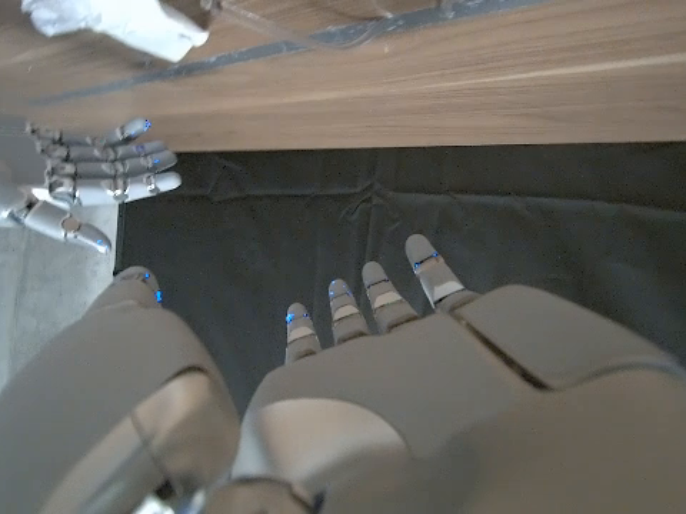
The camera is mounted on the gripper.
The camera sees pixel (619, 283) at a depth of 41 centimeters.
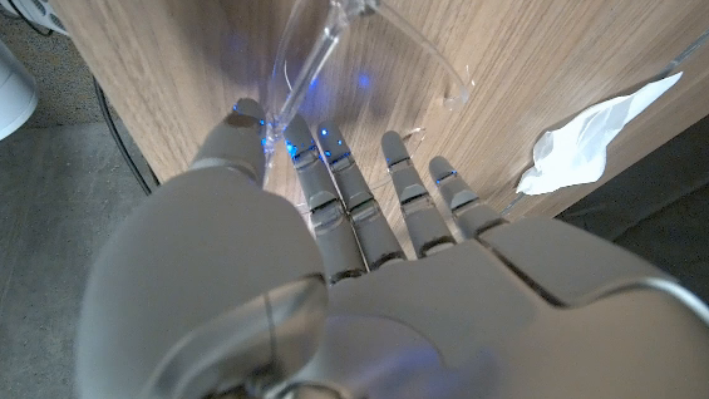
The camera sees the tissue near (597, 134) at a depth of 31 centimeters.
